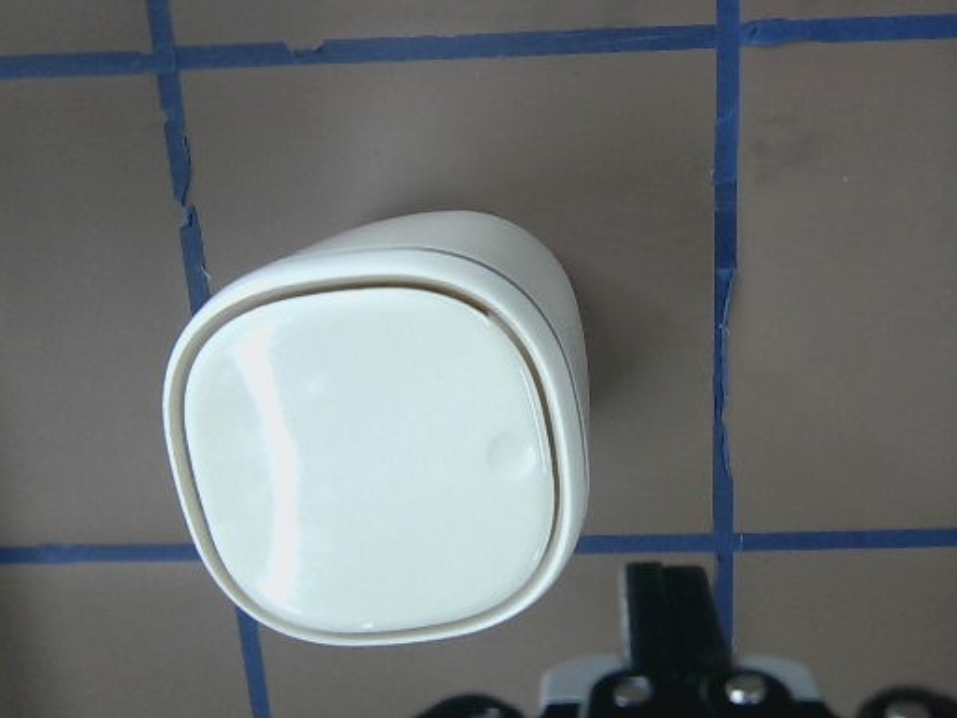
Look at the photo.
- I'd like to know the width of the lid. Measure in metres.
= 0.114
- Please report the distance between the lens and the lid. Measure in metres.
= 0.268
